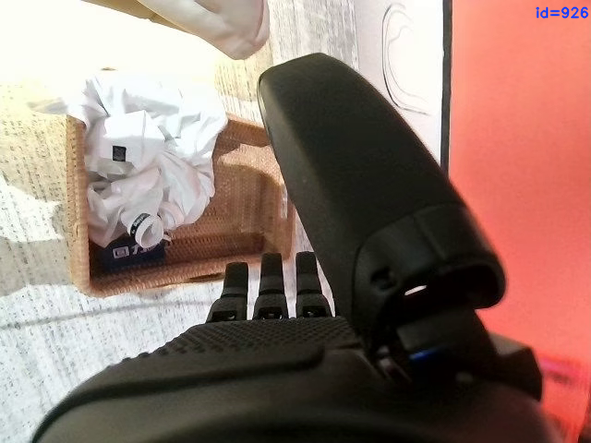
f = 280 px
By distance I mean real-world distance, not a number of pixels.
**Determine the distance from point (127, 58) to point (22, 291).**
About 0.550 metres

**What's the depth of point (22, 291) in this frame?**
About 0.555 metres

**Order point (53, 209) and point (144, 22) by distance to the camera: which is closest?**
Point (53, 209)

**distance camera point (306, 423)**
About 0.040 metres

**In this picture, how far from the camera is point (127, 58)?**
About 0.663 metres

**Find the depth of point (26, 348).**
About 0.559 metres

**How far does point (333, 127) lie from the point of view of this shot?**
About 0.066 metres

